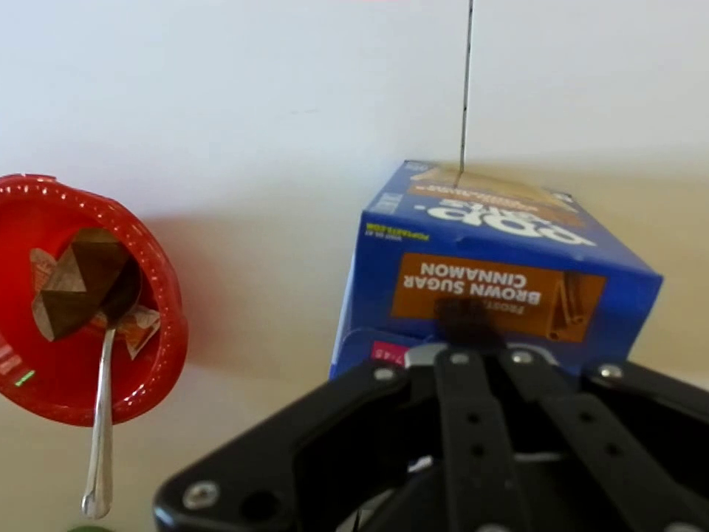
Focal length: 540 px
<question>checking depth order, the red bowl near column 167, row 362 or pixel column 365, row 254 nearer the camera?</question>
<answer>Pixel column 365, row 254</answer>
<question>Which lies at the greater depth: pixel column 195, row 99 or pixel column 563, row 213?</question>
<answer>Pixel column 195, row 99</answer>
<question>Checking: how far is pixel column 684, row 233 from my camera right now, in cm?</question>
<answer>27.6 cm</answer>
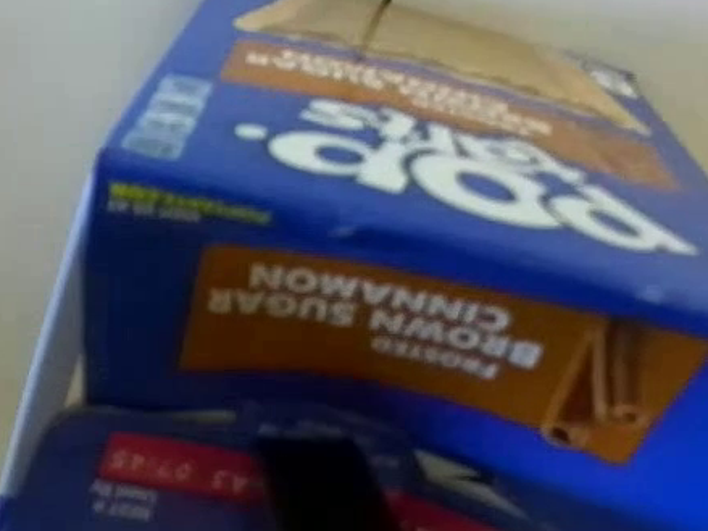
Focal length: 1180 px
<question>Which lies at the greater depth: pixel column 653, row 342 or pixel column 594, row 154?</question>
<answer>Pixel column 594, row 154</answer>
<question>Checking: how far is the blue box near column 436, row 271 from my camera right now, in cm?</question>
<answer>14.7 cm</answer>
